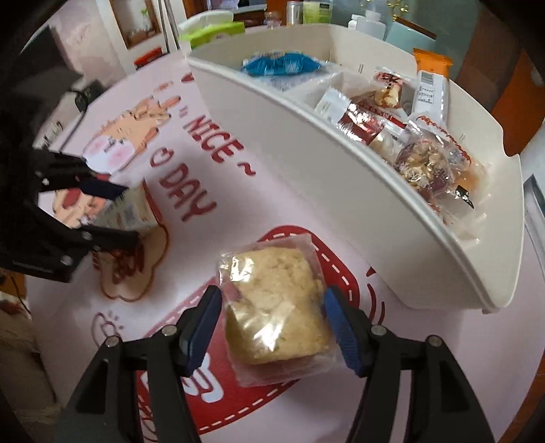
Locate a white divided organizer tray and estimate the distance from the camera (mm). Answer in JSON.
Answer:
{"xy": [307, 143], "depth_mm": 103}

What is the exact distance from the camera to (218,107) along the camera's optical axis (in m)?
0.168

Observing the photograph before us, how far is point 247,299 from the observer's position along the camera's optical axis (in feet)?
0.368

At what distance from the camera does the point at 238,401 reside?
111mm

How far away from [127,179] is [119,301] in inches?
5.25

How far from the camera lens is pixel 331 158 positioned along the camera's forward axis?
0.313ft

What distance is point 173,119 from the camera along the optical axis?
22.0cm

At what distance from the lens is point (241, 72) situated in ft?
0.502

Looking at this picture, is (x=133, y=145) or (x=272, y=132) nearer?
(x=272, y=132)

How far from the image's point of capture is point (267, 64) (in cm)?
13.9

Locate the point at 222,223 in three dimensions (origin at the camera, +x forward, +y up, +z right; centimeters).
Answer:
(16.1, 0.9, -4.0)

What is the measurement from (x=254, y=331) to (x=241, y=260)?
0.042m

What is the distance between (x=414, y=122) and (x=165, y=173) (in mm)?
244

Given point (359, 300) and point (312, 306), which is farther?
point (359, 300)

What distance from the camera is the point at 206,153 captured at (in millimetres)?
191

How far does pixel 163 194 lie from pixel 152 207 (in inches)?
0.65

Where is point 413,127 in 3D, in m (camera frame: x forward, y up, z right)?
(0.134, 0.093, 0.123)
